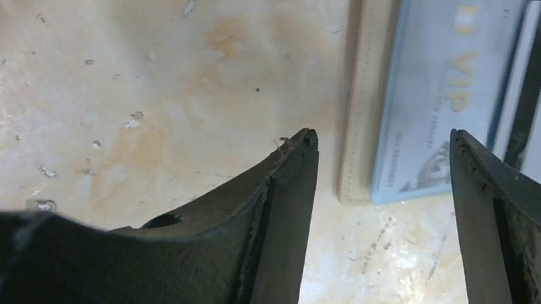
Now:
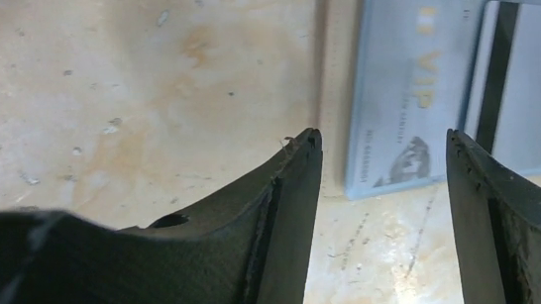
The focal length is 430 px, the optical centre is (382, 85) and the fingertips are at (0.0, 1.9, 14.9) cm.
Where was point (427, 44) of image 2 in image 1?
[464, 44]
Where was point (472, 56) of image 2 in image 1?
[509, 59]
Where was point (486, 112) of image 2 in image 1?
[521, 117]
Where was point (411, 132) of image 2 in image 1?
[441, 136]
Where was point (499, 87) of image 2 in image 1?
[536, 92]
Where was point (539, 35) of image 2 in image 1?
out of view
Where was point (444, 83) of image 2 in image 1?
[479, 86]
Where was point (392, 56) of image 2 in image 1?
[427, 56]
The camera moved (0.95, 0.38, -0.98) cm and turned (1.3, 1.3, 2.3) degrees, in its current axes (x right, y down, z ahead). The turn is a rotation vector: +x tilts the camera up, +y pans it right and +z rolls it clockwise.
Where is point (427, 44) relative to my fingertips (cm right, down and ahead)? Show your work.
In image 1: (464, 44)
Lens distortion: small
With the camera's turn undone = (464, 44) rotated by (-1.3, -1.3, -2.3) degrees = (452, 51)
Parallax in x = 452 - 427 = 25 px
Pixels from centre = 452 - 382 = 70 px
Depth = (focal length * move right - pixels from centre * move ahead) / parallax = (430 * 0.95 - 70 * (-0.98)) / 25 = (408.5 - (-68.6)) / 25 = 477.1 / 25 = 19.1 cm
Right of the camera = (x - centre x) * depth / focal length = (427 - 382) * 19.1 / 430 = 2.0 cm
Down from the camera = (y - centre y) * depth / focal length = (44 - 85) * 19.1 / 430 = -1.8 cm
From the fingertips = (right, down, depth) - fingertips = (2.0, -1.8, 19.1) - (0.0, 1.9, 14.9) = (2.0, -3.7, 4.2) cm
Is that point where the fingertips would close? no
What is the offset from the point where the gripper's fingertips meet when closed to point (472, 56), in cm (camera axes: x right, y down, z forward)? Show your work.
In image 1: (509, 59)
Lens distortion: small
With the camera's turn undone = (509, 59) rotated by (-1.3, -1.3, -2.3) degrees = (497, 64)
Parallax in x = 497 - 472 = 25 px
Pixels from centre = 497 - 382 = 115 px
Depth = (focal length * move right - pixels from centre * move ahead) / parallax = (430 * 0.95 - 115 * (-0.98)) / 25 = (408.5 - (-112.7)) / 25 = 521.2 / 25 = 20.8 cm
Right of the camera = (x - centre x) * depth / focal length = (472 - 382) * 20.8 / 430 = 4.4 cm
Down from the camera = (y - centre y) * depth / focal length = (56 - 85) * 20.8 / 430 = -1.4 cm
From the fingertips = (right, down, depth) - fingertips = (4.4, -1.4, 20.8) - (0.0, 1.9, 14.9) = (4.4, -3.3, 5.9) cm
Is that point where the fingertips would close? no
